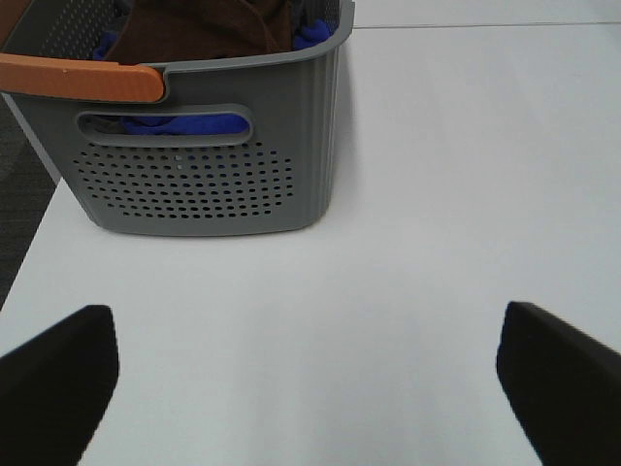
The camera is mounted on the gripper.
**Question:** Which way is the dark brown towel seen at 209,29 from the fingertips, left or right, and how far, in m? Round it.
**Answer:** left by 0.09

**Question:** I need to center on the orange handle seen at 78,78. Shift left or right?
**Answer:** left

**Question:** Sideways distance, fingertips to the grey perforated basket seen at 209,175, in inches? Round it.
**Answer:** left by 3

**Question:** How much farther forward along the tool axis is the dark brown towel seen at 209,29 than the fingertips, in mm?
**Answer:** 409

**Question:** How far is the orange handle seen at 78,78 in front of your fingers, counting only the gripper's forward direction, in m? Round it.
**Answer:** 0.21

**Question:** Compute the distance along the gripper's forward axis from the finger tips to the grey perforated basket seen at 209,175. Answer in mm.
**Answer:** 261

